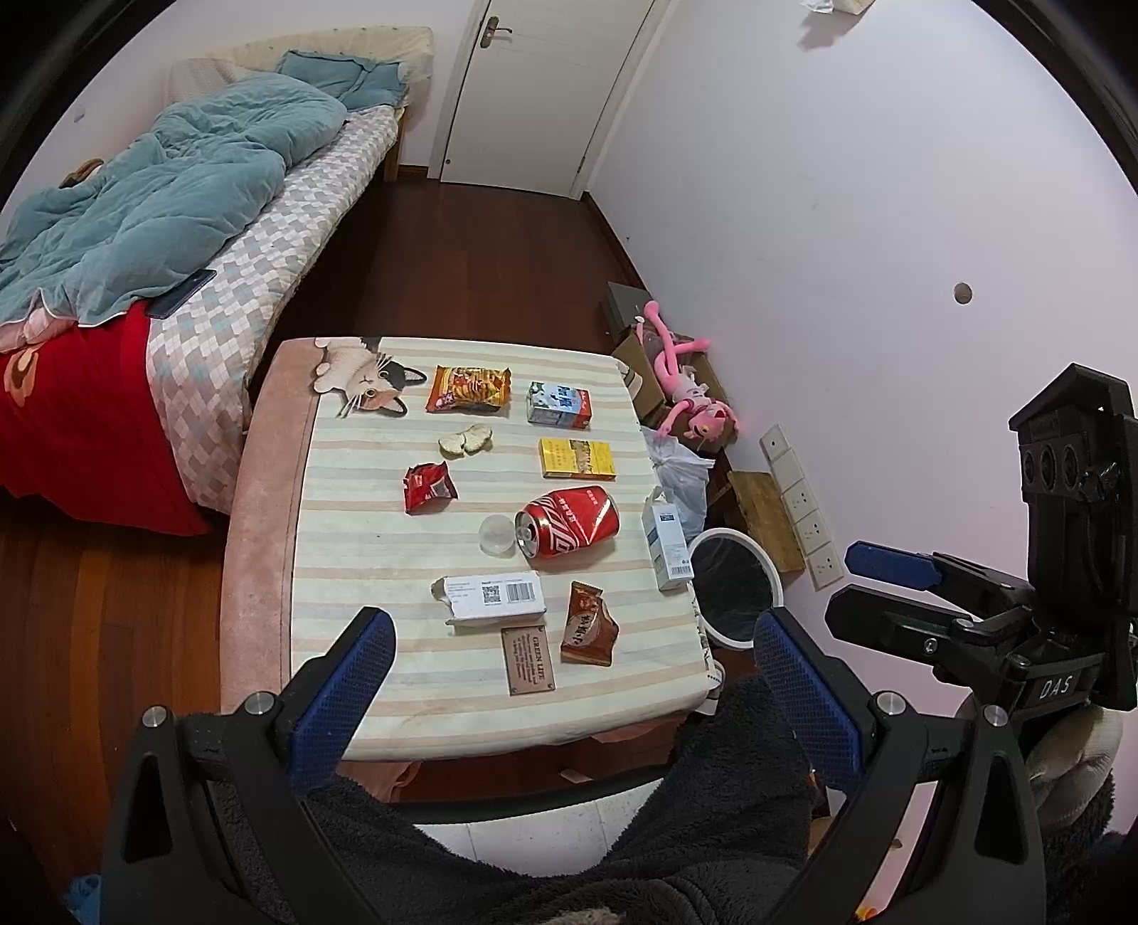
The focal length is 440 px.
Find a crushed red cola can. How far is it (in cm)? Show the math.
Pixel: (569, 521)
Edge pixels: (515, 534), (615, 507)
Apparent span = sqrt((615 - 515)**2 + (534 - 507)**2) = 104 px
True span ~ 11.8 cm
Depth = focal length * true span / apparent span = 440 * 11.8 / 104 = 49.9 cm
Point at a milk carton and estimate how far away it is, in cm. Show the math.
Pixel: (559, 403)
Edge pixels: (526, 402), (591, 410)
Apparent span = sqrt((591 - 526)**2 + (410 - 402)**2) = 65 px
True span ~ 9.2 cm
Depth = focal length * true span / apparent span = 440 * 9.2 / 65 = 62.3 cm
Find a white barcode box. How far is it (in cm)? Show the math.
Pixel: (493, 596)
Edge pixels: (443, 602), (543, 596)
Apparent span = sqrt((543 - 443)**2 + (602 - 596)**2) = 100 px
True span ~ 10.1 cm
Depth = focal length * true span / apparent span = 440 * 10.1 / 100 = 44.4 cm
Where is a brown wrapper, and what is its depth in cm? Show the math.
Pixel: (588, 625)
Edge pixels: (585, 664), (598, 588)
Apparent span = sqrt((598 - 585)**2 + (664 - 588)**2) = 77 px
True span ~ 8.4 cm
Depth = focal length * true span / apparent span = 440 * 8.4 / 77 = 48.0 cm
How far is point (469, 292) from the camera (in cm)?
141.9
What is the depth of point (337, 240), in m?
1.376
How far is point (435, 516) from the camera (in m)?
0.480
